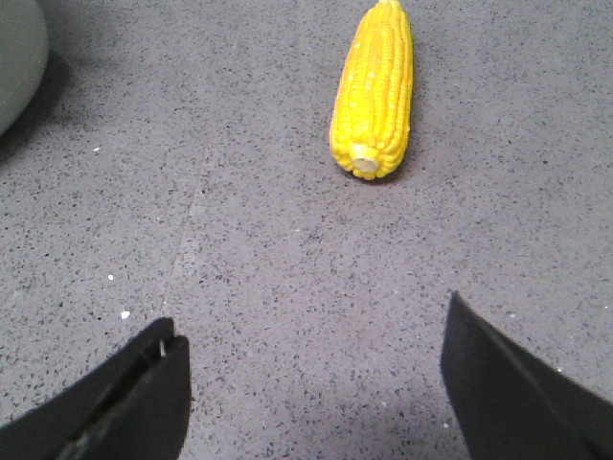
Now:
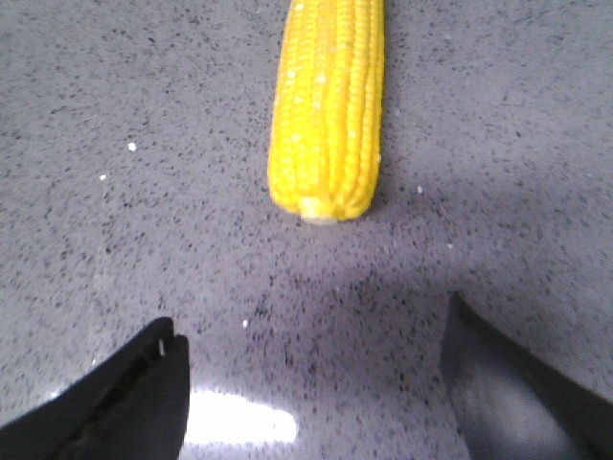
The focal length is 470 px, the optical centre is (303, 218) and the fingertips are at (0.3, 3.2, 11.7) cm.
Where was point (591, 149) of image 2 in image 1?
[564, 154]
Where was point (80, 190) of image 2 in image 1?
[189, 154]
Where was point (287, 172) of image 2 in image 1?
[345, 126]
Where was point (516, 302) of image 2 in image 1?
[513, 244]
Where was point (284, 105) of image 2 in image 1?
[345, 92]
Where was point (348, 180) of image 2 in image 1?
[387, 131]
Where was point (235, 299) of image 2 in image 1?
[294, 228]
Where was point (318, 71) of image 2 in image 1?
[369, 71]
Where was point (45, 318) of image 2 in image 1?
[150, 230]
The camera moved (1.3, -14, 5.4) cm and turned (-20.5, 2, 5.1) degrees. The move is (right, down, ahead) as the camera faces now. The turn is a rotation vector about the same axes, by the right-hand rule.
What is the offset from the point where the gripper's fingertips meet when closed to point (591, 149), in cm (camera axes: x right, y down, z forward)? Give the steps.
Same point in image 1: (564, 154)
Lens distortion: small
Corrected for the turn = (564, 154) rotated by (20.5, -2, -5.1) degrees = (560, -58)
Shift in y = -58 - 149 = -207 px
Pixels from centre = -58 - 218 = -276 px
Depth = (focal length * move down - pixels from centre * move ahead) / shift = (470 * (-14) - (-276) * 5.4) / (-207) = (-6580 - (-1490.4)) / (-207) = -5089.6 / (-207) = 24.6 cm
Right of the camera: about 14.9 cm
Down from the camera: about -3.6 cm
From the fingertips = (right, down, depth) - fingertips = (14.9, -3.6, 24.6) - (0.3, 3.2, 11.7) = (14.6, -6.8, 12.9) cm
Between the fingers? no
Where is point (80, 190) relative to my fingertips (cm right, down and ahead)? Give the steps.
Same point in image 1: (189, 154)
Lens distortion: small
Corrected for the turn = (189, 154) rotated by (20.5, -2, -5.1) degrees = (142, -23)
Shift in y = -23 - 190 = -213 px
Pixels from centre = -23 - 218 = -241 px
Depth = (focal length * move down - pixels from centre * move ahead) / shift = (470 * (-14) - (-241) * 5.4) / (-213) = (-6580 - (-1301.4)) / (-213) = -5278.6 / (-213) = 24.8 cm
Right of the camera: about -11.6 cm
Down from the camera: about -1.5 cm
From the fingertips = (right, down, depth) - fingertips = (-11.6, -1.5, 24.8) - (0.3, 3.2, 11.7) = (-11.9, -4.7, 13.1) cm
Between the fingers? no
